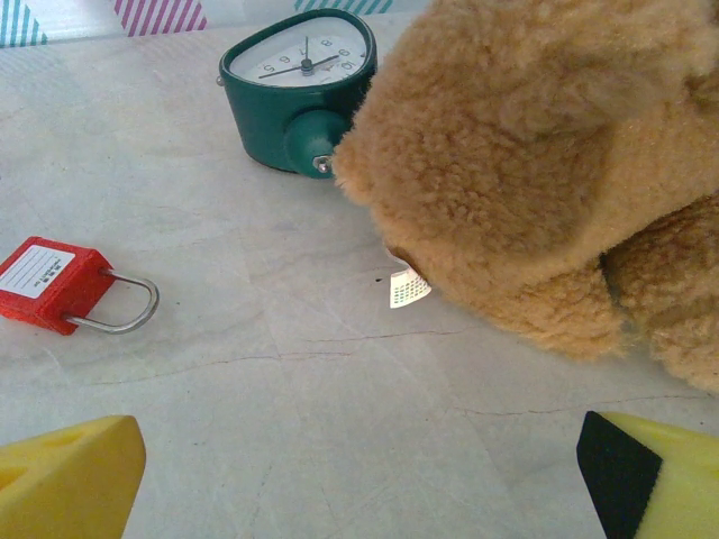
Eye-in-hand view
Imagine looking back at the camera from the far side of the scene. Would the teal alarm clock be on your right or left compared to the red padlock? left
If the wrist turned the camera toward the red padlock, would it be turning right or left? left
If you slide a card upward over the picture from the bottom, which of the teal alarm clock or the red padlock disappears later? the teal alarm clock
